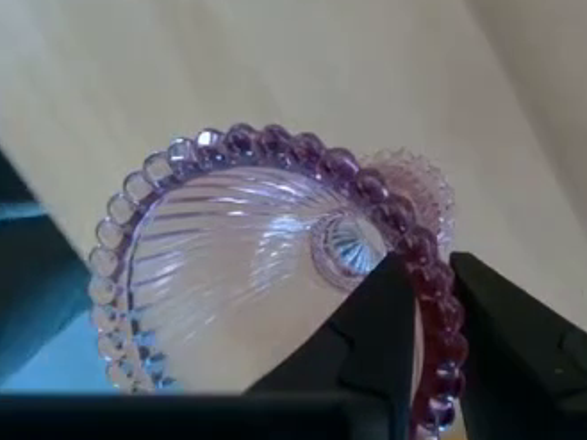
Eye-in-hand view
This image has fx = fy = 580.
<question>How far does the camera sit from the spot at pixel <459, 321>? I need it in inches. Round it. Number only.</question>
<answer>4</answer>
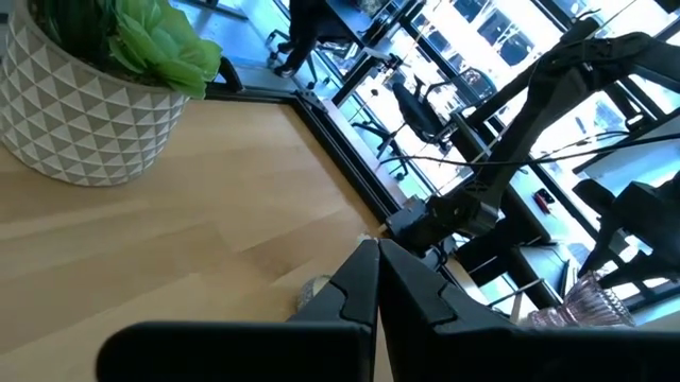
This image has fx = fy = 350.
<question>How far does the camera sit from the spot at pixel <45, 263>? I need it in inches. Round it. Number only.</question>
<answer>10</answer>
